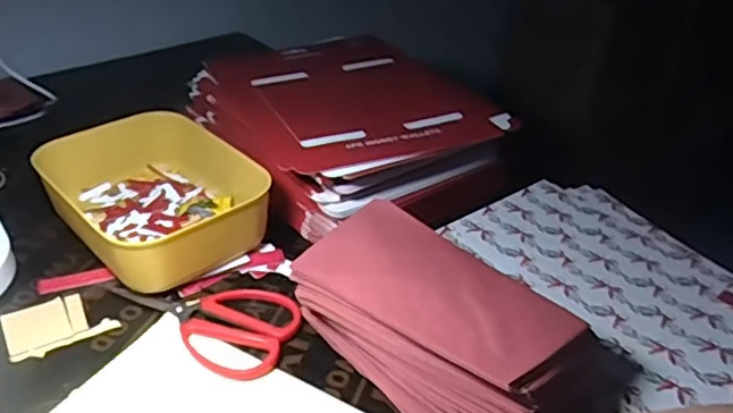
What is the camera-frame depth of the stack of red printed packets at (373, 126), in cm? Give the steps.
Edges: (194, 119), (518, 119)
Real size parallel to the image plane ≈ 32.3 cm
Size in the image = 518 - 194 = 324 px
Focal length ≈ 660 px
Distance from the camera = focal length * real size / size in the image = 660 * 32.3 / 324 = 65.8 cm
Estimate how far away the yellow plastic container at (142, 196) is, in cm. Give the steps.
Edges: (82, 242), (249, 156)
Real size parallel to the image plane ≈ 16.0 cm
Size in the image = sqrt((249 - 82)^2 + (242 - 156)^2) = 188 px
Distance from the camera = focal length * real size / size in the image = 660 * 16.0 / 188 = 56.2 cm
